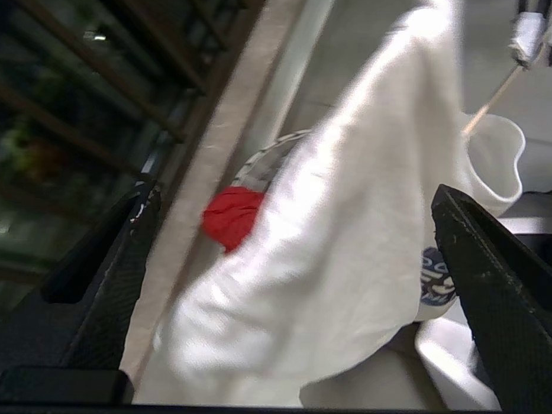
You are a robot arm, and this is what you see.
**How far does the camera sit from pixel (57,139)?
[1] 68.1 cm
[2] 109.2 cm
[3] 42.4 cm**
1

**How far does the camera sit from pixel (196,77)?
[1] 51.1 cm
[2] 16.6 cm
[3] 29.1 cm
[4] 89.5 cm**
4

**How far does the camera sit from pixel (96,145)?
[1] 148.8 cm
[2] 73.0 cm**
2

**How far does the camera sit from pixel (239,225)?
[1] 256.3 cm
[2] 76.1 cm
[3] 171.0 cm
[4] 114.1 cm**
2

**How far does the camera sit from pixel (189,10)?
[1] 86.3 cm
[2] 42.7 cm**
1

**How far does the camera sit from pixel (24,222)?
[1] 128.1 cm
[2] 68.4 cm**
2

